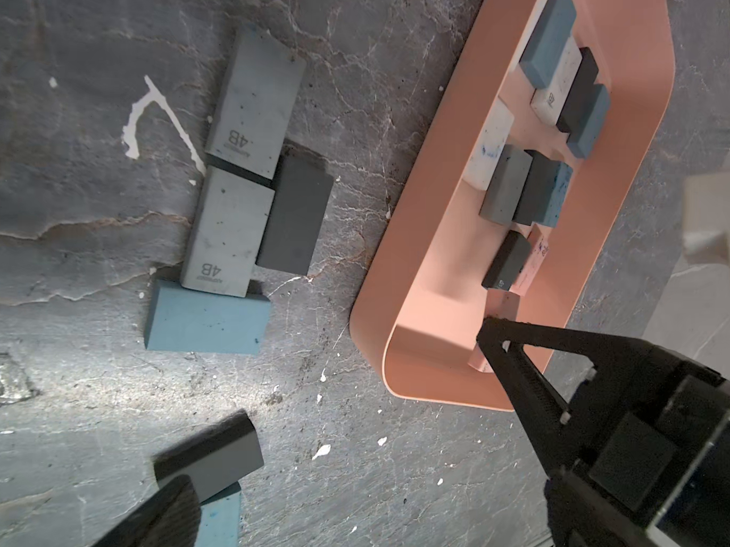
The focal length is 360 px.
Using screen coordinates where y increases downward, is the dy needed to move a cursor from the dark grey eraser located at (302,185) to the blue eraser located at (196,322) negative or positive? positive
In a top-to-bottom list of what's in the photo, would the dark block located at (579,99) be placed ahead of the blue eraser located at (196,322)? yes
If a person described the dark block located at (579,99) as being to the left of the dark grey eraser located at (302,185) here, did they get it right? no
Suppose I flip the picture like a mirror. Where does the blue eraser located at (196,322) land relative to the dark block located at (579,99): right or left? right
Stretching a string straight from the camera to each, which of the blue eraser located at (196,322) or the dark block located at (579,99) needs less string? the blue eraser
